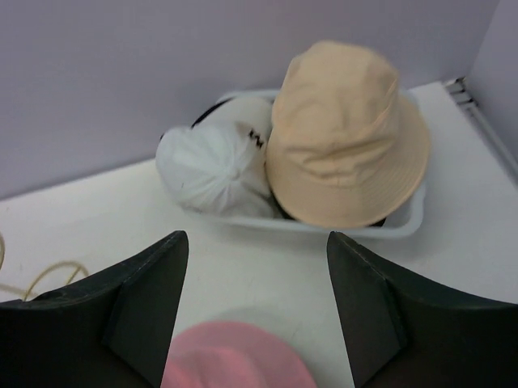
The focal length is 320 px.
1. If the photo were rotated 180 degrees, which side of the white cap at column 209, row 163 would the tan hat at column 348, row 153 be on, left or right?
Left.
2. Exchanging the tan hat at column 348, row 153 with the white cap at column 209, row 163, does the tan hat at column 348, row 153 travel toward the image's right or left side?
Left.
